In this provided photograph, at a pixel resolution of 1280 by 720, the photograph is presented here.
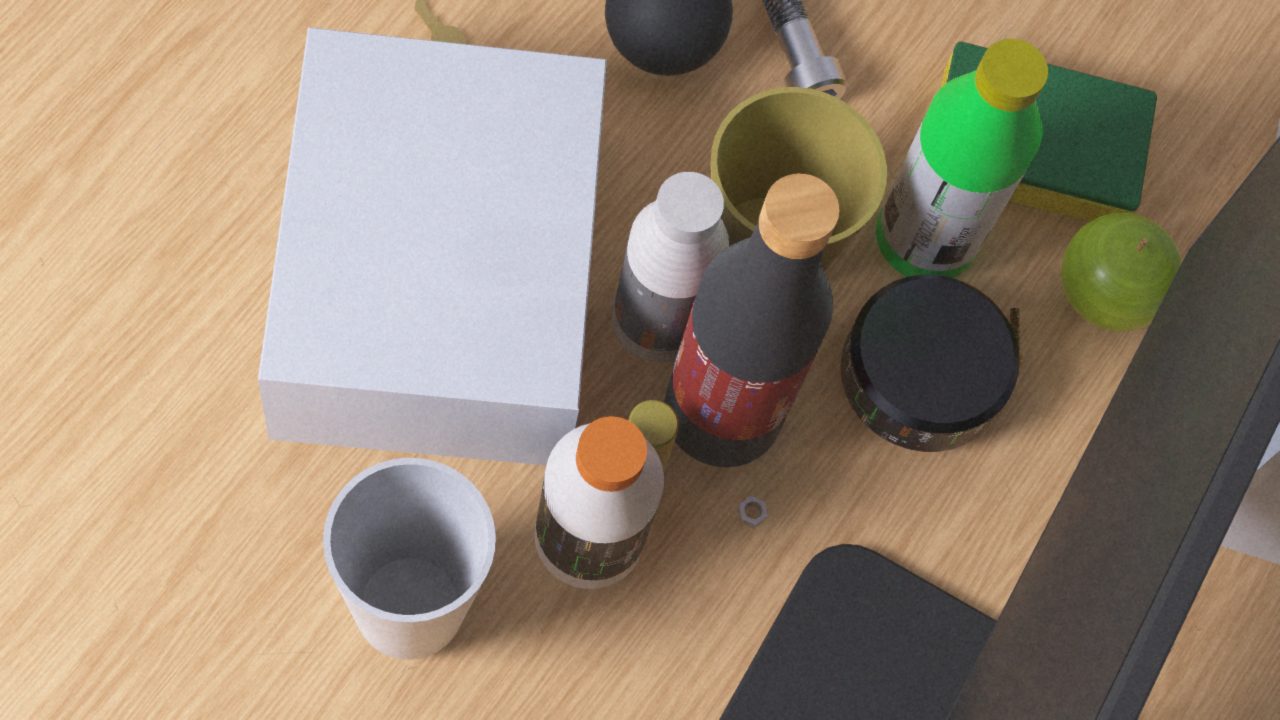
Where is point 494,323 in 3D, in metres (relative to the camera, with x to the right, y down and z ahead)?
(-0.067, -0.017, 0.984)

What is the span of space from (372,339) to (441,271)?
0.152 feet

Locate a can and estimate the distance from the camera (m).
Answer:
(929, 363), 1.050 m

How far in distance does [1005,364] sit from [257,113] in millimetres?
402

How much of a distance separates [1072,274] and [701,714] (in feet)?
0.952

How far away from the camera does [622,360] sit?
1.072 metres

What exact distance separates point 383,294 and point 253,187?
0.465ft

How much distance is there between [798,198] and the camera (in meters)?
0.856

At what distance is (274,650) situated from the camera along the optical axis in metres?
0.999

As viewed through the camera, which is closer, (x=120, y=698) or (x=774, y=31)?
(x=120, y=698)

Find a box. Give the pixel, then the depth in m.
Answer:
(434, 248), 0.995 m

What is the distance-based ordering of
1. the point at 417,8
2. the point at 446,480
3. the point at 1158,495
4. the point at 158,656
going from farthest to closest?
1. the point at 417,8
2. the point at 158,656
3. the point at 446,480
4. the point at 1158,495

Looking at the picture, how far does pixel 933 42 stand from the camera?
1.160m

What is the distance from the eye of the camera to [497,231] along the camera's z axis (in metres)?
1.002

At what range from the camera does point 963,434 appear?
1.048 m

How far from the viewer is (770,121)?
1.051 meters

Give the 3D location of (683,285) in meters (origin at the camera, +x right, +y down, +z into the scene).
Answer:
(0.020, -0.034, 0.987)

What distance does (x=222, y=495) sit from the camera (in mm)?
1025
